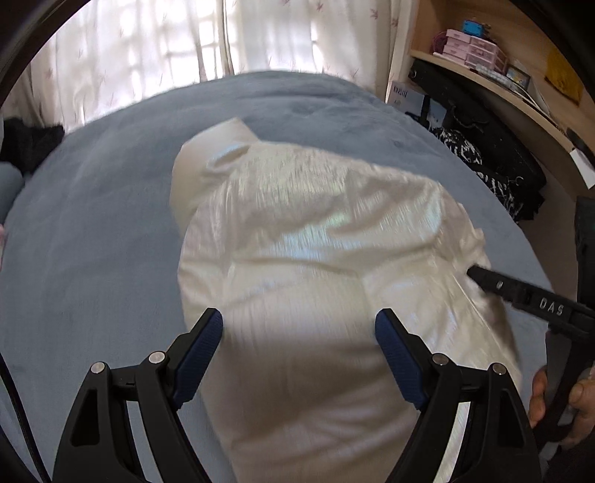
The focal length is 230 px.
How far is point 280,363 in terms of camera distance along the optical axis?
10.2cm

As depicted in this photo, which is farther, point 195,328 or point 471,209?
point 471,209

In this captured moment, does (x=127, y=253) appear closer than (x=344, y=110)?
Yes

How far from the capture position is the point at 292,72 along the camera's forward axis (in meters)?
0.756

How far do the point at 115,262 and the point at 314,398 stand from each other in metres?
0.284

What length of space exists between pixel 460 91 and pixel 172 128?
962mm

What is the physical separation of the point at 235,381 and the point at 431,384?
0.088 meters

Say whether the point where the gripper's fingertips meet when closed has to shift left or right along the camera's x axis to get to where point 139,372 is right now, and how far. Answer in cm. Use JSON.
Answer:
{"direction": "left", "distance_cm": 5.4}

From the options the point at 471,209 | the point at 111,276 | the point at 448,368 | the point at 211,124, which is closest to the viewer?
the point at 448,368

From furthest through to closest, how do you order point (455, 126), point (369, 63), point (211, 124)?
point (369, 63) → point (455, 126) → point (211, 124)

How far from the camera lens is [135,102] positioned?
2.205 feet

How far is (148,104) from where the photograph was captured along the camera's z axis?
585 millimetres

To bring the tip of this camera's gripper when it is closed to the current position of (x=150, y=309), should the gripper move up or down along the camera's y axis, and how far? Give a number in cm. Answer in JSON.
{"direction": "down", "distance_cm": 2.6}

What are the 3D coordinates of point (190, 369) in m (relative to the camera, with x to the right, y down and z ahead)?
(-0.040, 0.044, 0.072)

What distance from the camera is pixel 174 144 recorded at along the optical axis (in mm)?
377

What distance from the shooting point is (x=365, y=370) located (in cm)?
10.0

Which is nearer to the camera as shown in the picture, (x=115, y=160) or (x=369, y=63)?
(x=115, y=160)

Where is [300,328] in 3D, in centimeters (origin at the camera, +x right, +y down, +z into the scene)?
(0.2, 3.7, 10.8)

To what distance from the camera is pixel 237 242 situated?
0.135 metres

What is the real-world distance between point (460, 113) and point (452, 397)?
95.5cm

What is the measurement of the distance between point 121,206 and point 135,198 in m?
0.028

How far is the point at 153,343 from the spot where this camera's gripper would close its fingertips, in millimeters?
164

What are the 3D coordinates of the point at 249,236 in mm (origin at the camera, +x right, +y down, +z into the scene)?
(-28, -10, 135)

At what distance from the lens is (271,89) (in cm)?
59.1

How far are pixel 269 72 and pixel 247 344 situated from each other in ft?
3.393

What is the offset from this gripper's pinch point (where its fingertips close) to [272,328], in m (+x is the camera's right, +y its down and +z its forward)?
(-0.011, 0.003, -0.022)

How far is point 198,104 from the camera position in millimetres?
518
